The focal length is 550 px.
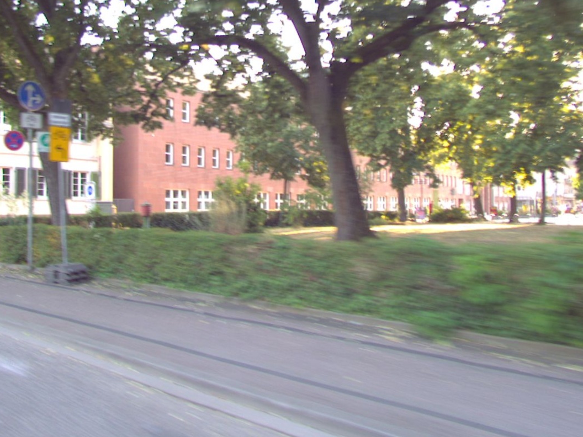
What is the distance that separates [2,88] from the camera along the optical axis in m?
12.2

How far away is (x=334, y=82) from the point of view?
12.2 m

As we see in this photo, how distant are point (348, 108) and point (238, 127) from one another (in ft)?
23.9

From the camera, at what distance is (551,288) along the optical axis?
5354 millimetres

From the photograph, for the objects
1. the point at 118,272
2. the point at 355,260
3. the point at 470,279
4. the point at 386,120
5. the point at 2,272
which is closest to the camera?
the point at 470,279

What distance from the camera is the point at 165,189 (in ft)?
118

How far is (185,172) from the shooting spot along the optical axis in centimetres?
3752

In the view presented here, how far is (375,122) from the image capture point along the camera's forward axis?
15523mm

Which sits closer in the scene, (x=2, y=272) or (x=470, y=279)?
(x=470, y=279)

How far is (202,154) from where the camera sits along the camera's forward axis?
39204 millimetres

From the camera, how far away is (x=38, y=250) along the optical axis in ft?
37.5

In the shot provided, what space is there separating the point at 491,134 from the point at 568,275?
1076 inches

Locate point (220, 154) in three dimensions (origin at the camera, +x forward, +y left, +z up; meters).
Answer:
(40.34, 5.33, 4.63)

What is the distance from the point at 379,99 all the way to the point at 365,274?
9971 millimetres

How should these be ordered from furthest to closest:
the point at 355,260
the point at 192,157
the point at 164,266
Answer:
the point at 192,157 > the point at 164,266 > the point at 355,260

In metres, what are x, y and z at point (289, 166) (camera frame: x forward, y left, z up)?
(24.33, 0.13, 2.24)

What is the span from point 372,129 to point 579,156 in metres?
19.1

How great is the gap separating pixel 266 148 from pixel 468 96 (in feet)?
46.3

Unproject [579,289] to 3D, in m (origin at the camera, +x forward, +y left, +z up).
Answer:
(5.10, -2.51, -0.60)

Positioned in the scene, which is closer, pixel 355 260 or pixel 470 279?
pixel 470 279

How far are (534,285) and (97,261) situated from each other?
738 cm

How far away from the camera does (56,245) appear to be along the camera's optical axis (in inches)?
426

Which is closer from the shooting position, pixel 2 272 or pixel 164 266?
pixel 164 266
